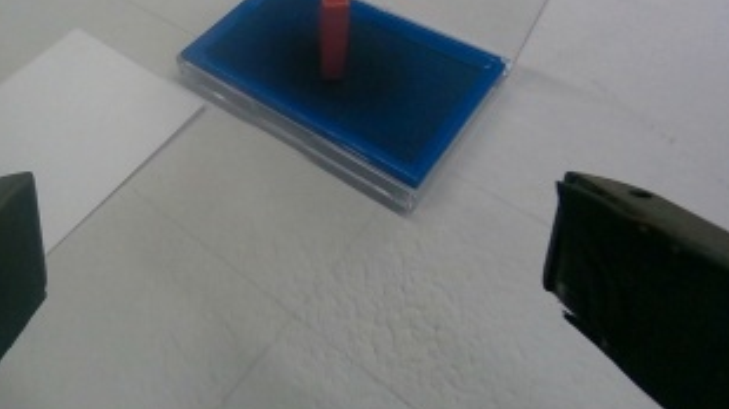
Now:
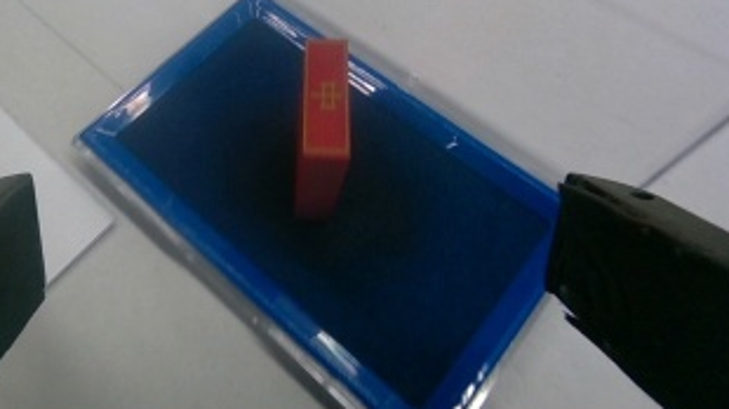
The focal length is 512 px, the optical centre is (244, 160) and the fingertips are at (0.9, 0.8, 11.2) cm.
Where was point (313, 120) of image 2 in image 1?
out of view
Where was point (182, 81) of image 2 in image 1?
[242, 19]
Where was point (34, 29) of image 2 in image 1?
[136, 11]
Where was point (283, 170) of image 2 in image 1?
[311, 53]
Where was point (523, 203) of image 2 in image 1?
[461, 61]
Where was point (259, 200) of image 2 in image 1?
[298, 72]
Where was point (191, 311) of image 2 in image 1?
[262, 148]
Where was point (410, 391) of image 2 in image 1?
[402, 155]
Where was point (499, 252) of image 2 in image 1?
[449, 85]
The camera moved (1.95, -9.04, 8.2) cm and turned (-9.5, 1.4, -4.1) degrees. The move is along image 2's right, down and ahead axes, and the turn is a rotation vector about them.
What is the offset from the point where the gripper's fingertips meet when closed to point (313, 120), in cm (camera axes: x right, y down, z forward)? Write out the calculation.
Same point in image 1: out of view, so can't triangulate
Depth: about 11.2 cm
Right of the camera = (x - centre x) * depth / focal length = (313 - 244) * 11.2 / 512 = 1.5 cm
Down from the camera = (y - centre y) * depth / focal length = (120 - 160) * 11.2 / 512 = -0.9 cm
Offset = (right, down, depth) - fingertips = (1.5, -0.9, 11.2) - (0.9, 0.8, 11.2) = (0.6, -1.7, 0.0) cm
If I closed now, would that point be between the fingertips? maybe
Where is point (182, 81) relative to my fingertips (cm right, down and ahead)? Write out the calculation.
Same point in image 1: (242, 19)
Lens distortion: small
Corrected for the turn = (242, 19) rotated by (9.5, -1.4, 4.1) degrees = (243, -78)
Disparity in y = -78 - 81 = -159 px
Pixels from centre = -78 - 160 = -238 px
Depth = (focal length * move down - pixels from centre * move ahead) / disparity = (512 * (-9.04) - (-238) * 8.2) / (-159) = (-4628.48 - (-1951.6)) / (-159) = -2676.88 / (-159) = 16.8 cm
Right of the camera = (x - centre x) * depth / focal length = (182 - 244) * 16.8 / 512 = -2.0 cm
Down from the camera = (y - centre y) * depth / focal length = (81 - 160) * 16.8 / 512 = -2.6 cm
Offset = (right, down, depth) - fingertips = (-2.0, -2.6, 16.8) - (0.9, 0.8, 11.2) = (-2.9, -3.4, 5.6) cm
If I closed now, would that point be between the fingertips? no
